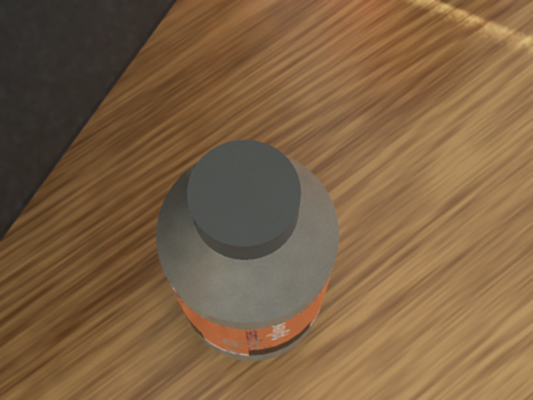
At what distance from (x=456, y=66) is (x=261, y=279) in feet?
0.575

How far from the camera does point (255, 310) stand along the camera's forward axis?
0.727ft

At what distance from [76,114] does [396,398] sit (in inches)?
6.71

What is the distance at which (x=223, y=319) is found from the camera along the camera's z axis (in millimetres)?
225

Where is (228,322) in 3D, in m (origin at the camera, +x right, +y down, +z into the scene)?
(-0.011, 0.036, 0.227)

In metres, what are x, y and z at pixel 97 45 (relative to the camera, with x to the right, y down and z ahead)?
(-0.064, -0.059, 0.291)

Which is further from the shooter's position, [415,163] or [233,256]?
[415,163]

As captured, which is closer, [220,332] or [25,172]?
[220,332]

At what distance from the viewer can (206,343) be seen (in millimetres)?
301

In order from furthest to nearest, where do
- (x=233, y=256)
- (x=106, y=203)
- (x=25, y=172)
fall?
(x=106, y=203) > (x=25, y=172) > (x=233, y=256)

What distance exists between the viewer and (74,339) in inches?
11.89

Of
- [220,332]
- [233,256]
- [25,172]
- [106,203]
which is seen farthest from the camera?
[106,203]

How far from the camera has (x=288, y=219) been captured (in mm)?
198

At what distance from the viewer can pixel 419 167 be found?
327mm

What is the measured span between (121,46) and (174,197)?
0.366 ft

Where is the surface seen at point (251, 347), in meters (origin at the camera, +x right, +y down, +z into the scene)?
(-0.005, 0.051, 0.266)

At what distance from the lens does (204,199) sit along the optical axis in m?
0.200

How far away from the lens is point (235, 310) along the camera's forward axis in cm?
22.2

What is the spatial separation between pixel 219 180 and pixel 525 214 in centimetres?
16.8

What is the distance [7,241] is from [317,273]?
152 millimetres

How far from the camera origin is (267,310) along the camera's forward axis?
8.75 inches

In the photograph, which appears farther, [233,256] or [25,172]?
[25,172]
